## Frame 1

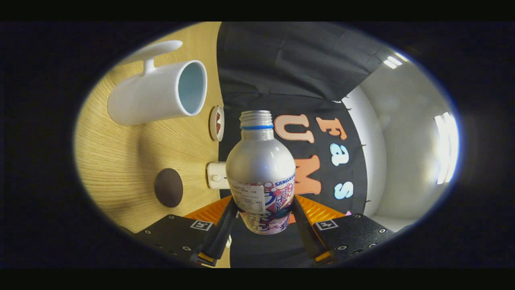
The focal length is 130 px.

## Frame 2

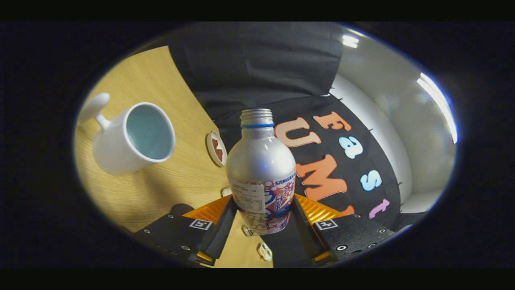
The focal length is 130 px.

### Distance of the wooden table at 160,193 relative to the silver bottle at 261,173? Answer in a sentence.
They're about 0.207 meters apart.

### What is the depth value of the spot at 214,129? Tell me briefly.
Looks like 0.756 meters.

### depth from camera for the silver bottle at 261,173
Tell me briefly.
About 0.099 meters.

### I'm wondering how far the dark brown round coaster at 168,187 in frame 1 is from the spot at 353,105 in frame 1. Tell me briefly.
Approximately 2.091 meters.

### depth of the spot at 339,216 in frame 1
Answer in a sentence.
I'd estimate 0.085 meters.

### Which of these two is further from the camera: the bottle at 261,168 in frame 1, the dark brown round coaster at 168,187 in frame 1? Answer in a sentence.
The dark brown round coaster is the farther one.

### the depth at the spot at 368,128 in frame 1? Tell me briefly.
Looks like 1.417 meters.

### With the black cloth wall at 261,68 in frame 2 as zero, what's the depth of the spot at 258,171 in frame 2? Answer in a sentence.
That's about -0.607 meters.

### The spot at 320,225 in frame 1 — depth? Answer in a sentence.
It's 0.072 meters away.

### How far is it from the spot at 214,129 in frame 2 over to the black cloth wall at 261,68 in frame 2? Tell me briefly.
About 0.554 meters apart.

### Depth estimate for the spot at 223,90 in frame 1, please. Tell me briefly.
Maybe 0.922 meters.

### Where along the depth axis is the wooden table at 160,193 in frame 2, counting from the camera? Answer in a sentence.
It's about 0.173 meters away.

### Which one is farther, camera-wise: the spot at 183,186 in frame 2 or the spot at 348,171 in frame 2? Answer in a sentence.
That's the spot at 348,171 in frame 2.

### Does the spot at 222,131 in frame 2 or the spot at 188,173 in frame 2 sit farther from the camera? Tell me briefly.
Looks like the spot at 222,131 in frame 2.

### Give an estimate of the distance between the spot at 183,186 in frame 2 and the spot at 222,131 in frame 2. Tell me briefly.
Just about 0.838 meters.

